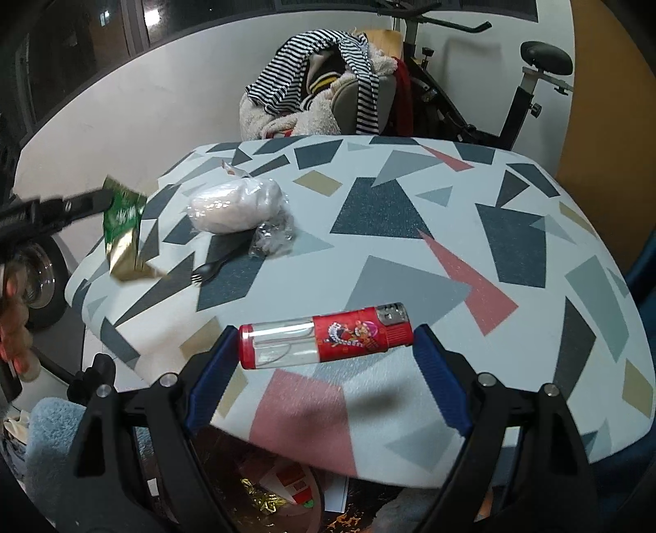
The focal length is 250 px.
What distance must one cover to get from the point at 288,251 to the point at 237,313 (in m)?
0.090

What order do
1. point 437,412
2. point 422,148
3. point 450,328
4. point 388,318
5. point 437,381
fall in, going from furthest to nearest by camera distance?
point 422,148
point 450,328
point 437,412
point 388,318
point 437,381

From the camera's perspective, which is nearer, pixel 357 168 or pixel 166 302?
pixel 166 302

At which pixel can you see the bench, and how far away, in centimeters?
(410, 213), 29.8 centimeters

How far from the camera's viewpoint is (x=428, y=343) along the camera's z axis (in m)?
0.097

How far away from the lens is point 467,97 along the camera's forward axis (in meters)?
0.924

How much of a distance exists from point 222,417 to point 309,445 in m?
0.075

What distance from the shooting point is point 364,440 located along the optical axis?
0.462 ft

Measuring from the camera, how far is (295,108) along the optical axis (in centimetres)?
81.4

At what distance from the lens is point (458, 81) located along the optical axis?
2.966ft

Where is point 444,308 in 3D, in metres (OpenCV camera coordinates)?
(0.102, 0.040, 0.201)

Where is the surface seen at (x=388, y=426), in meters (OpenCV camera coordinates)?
(0.042, 0.113, 0.145)

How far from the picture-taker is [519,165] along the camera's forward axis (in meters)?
0.378

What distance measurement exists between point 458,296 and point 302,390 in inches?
6.21

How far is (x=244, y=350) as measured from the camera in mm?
107

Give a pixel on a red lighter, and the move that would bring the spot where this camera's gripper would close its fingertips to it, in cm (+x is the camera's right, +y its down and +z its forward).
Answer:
(325, 336), offset (-0.2, -0.3, -1.7)

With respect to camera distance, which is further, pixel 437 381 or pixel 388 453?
pixel 388 453

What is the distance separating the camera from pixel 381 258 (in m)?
0.254

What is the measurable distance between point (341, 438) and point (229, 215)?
228 mm
